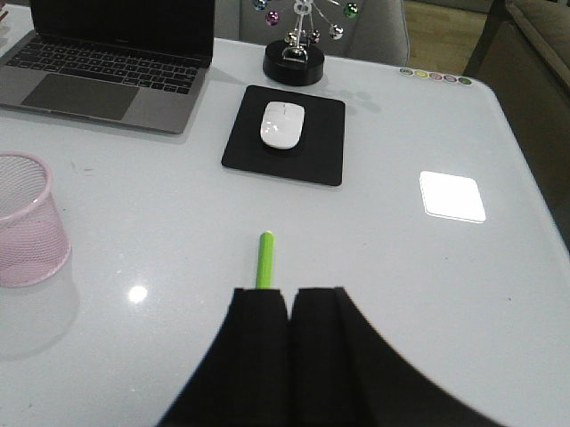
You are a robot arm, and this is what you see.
How far would I have to move to get from the point at (482,366) to the green marker located at (264,260) in a straight line?
[A] 23.8 cm
[B] 112.6 cm
[C] 11.0 cm
[D] 51.8 cm
A

Depth reading at the green marker located at (264,260)?
[A] 103.6 cm
[B] 497.7 cm
[C] 227.1 cm
[D] 47.3 cm
D

Give the depth of the point at (482,366) relative to the camera.
[A] 43.1 cm
[B] 29.1 cm
[C] 63.9 cm
[D] 94.6 cm
A

I need to know if the point at (80,107) is closer than 100 cm to the camera.
[A] Yes
[B] No
A

